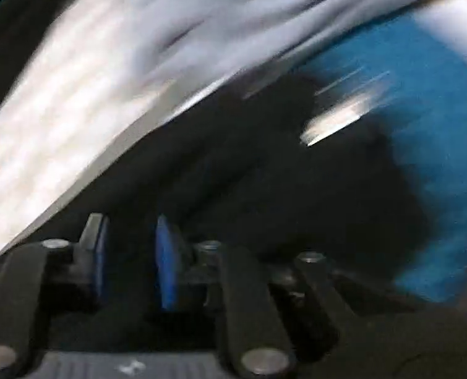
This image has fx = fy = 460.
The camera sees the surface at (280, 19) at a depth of 19.4 cm.
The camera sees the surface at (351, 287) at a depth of 8.8 cm.
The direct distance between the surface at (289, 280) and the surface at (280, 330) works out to 2.1 cm.
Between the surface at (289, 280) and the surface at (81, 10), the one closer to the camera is the surface at (289, 280).
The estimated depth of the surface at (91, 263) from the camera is 9.6 cm.
